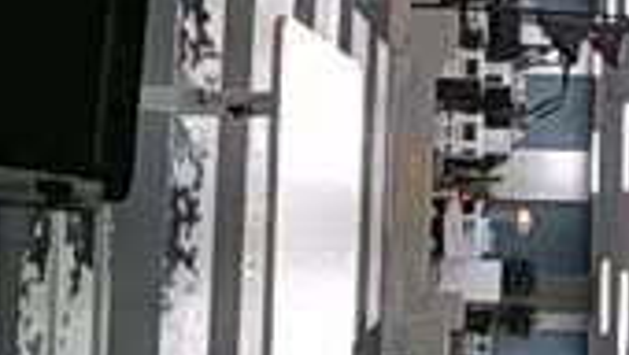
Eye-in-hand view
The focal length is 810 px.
Find the real distance, not the image one, between pixel (342, 149) and pixel (586, 171). Answer in metres.
Answer:
I'd say 11.83 meters.
How far into the scene is pixel (186, 57), counting from the camera in metres?
Answer:
Looks like 2.77 meters.
If I'm looking through this camera, how far away is pixel (234, 334) in metres?
Answer:
The camera is 3.33 meters from pixel (234, 334).
What is the depth separation between pixel (157, 286) and pixel (475, 57), the farther of the two in metres?
Answer:
It's 6.73 meters deeper.
Nearer to camera: pixel (586, 171), or pixel (342, 149)?
Answer:
Pixel (342, 149) is the nearer one.
